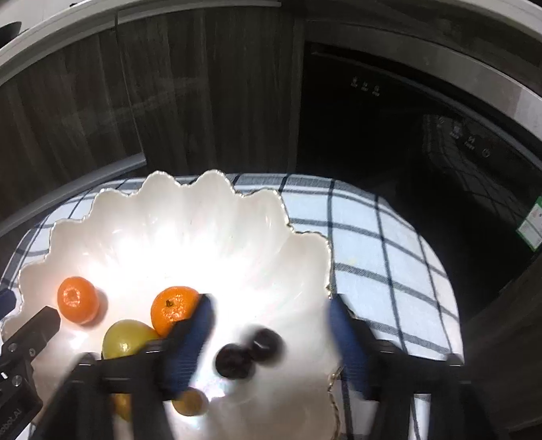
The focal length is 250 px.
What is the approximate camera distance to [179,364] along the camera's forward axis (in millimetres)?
67

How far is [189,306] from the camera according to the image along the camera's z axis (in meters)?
0.161

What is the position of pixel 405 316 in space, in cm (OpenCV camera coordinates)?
(12.3, 8.6, 18.7)

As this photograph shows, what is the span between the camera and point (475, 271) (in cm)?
29.0

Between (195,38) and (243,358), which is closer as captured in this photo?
(243,358)

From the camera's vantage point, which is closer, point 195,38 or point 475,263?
point 475,263

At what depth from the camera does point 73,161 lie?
16.29 inches

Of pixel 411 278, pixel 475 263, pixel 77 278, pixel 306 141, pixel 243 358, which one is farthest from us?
pixel 306 141

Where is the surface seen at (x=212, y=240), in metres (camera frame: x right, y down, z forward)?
(-0.056, 0.019, 0.228)

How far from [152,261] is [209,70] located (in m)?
0.437

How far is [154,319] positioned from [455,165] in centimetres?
41.3

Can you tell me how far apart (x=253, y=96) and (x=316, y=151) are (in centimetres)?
21.0

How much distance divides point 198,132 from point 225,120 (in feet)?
0.241

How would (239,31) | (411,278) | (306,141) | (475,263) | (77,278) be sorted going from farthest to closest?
(306,141)
(239,31)
(475,263)
(411,278)
(77,278)

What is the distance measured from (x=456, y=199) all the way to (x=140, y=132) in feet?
2.048

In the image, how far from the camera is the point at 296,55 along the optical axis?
499mm

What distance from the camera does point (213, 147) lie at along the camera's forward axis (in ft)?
1.950

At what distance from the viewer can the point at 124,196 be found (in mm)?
220

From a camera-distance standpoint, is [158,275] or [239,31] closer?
[158,275]

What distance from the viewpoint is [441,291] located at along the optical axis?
0.205 metres

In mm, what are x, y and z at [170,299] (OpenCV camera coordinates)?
(-73, 57, 161)

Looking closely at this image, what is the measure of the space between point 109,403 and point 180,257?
192 millimetres

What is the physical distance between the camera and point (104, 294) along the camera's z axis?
19.8cm
